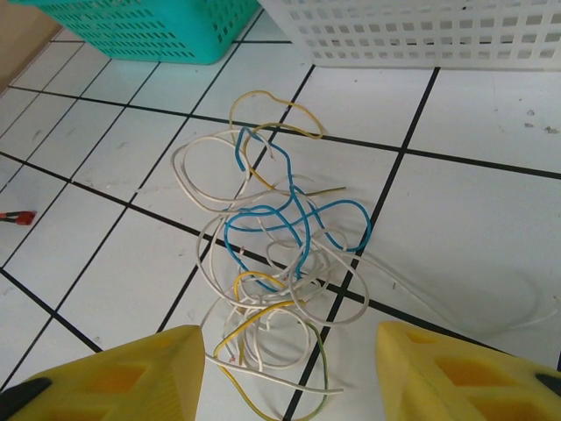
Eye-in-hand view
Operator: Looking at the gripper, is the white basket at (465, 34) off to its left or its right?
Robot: right
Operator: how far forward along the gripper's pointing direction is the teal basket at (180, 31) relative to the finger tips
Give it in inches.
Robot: 10.9
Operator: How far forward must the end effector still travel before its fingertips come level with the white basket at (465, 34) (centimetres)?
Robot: 15.8
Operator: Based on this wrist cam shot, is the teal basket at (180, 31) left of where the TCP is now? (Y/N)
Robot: Y.
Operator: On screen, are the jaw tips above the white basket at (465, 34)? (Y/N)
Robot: N.
